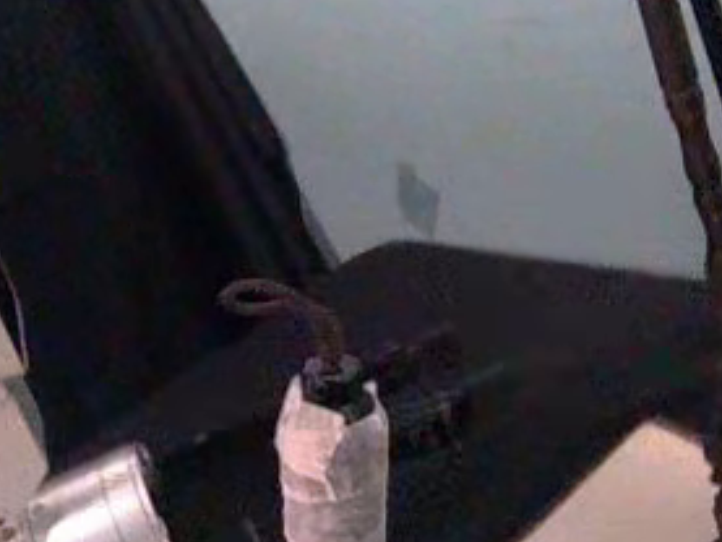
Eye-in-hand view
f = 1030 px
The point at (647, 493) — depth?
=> The point at (647, 493) appears at a camera distance of 506 millimeters.
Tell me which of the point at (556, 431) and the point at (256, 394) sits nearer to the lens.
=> For the point at (556, 431) versus the point at (256, 394), closer to the camera is the point at (556, 431).
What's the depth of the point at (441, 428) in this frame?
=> The point at (441, 428) sits 388 millimeters from the camera.
